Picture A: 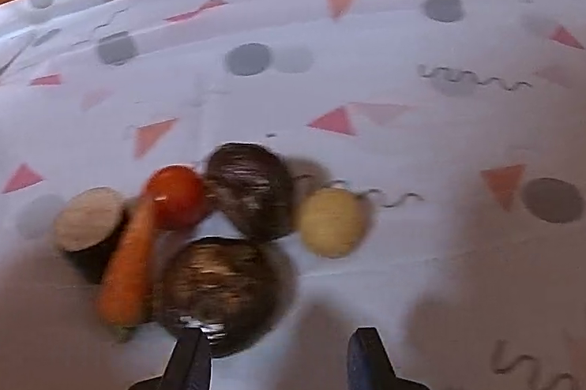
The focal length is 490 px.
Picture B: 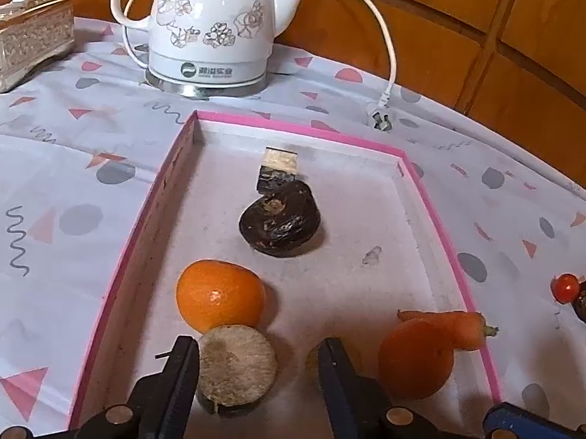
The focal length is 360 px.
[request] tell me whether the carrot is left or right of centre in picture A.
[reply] left
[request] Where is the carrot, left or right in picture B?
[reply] right
